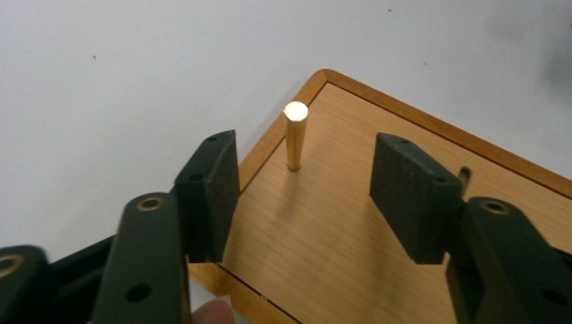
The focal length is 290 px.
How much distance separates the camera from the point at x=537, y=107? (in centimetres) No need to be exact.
18 cm.
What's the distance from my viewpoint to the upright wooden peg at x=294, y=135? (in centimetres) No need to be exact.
11 cm.
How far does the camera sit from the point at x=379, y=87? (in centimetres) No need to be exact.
18 cm.
